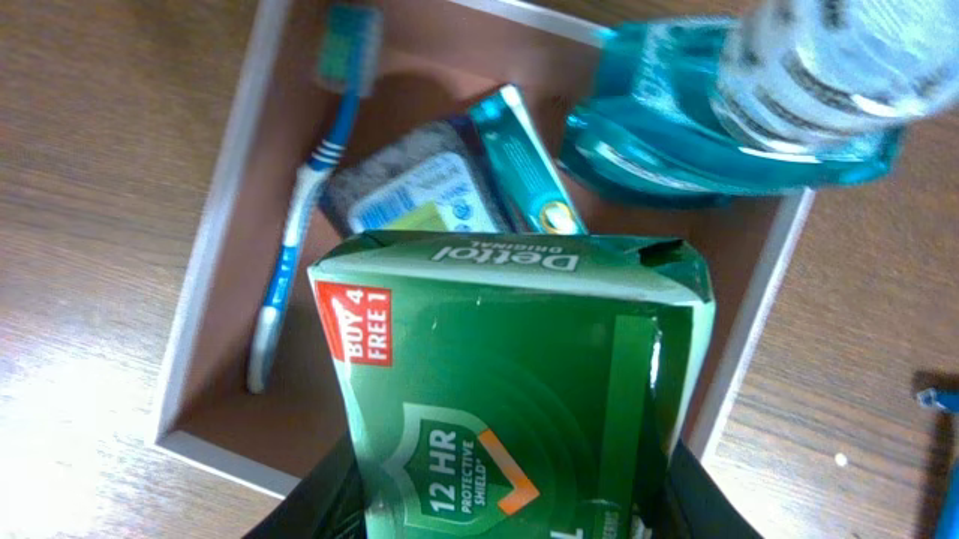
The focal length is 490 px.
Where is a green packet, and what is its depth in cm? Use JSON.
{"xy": [517, 343], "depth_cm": 6.0}
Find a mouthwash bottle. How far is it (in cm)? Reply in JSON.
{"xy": [757, 105], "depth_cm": 9.0}
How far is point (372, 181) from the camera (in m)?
0.213
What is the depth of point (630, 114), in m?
0.123
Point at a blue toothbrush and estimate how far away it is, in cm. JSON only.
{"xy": [354, 21], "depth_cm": 19.7}
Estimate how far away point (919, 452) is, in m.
0.245
